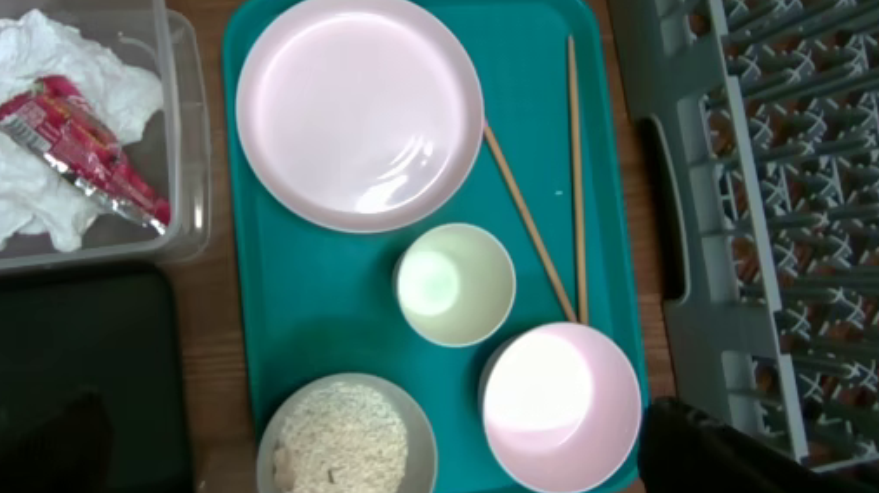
Side to side, the width of the white bowl at [560, 384] is about 113 mm.
Seen from the camera, the plate at [360, 105] lies at a depth of 434 mm.
